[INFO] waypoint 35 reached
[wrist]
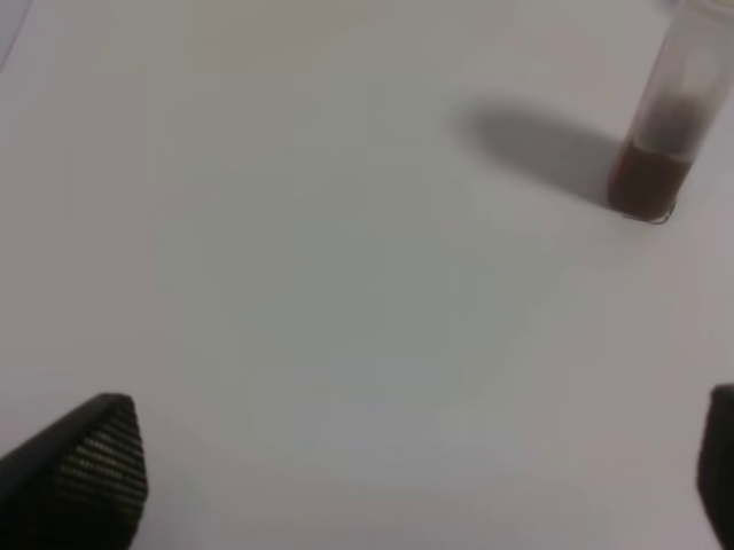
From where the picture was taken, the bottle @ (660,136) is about 37 centimeters away.
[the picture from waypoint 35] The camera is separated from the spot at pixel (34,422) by 33 centimeters.
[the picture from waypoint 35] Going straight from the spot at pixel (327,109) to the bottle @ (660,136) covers 21 centimeters.
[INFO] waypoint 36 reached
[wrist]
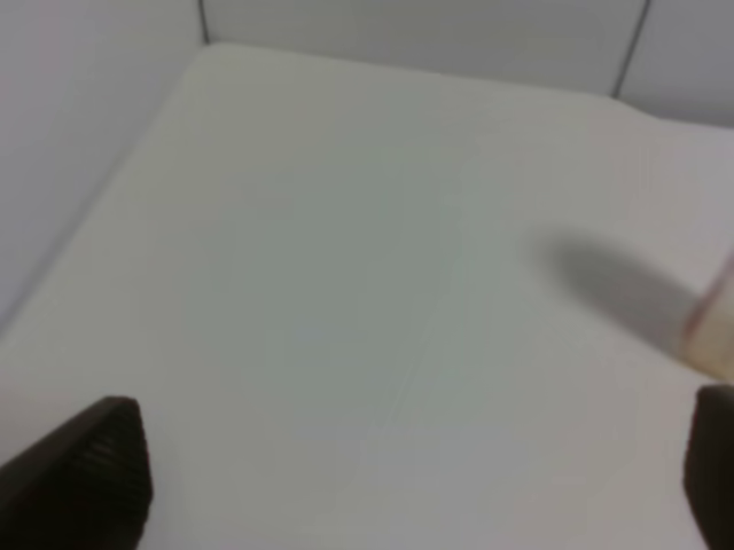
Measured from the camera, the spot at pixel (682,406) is 44 centimeters away.
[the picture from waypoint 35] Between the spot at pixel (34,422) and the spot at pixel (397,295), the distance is 19 centimeters.
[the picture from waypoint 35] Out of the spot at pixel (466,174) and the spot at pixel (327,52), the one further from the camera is the spot at pixel (327,52).
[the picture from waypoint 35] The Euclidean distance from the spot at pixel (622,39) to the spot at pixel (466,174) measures 19 centimeters.
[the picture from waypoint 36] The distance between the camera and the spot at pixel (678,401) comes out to 44 centimeters.
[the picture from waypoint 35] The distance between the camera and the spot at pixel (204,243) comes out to 40 centimeters.
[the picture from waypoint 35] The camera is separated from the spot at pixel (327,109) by 47 centimeters.
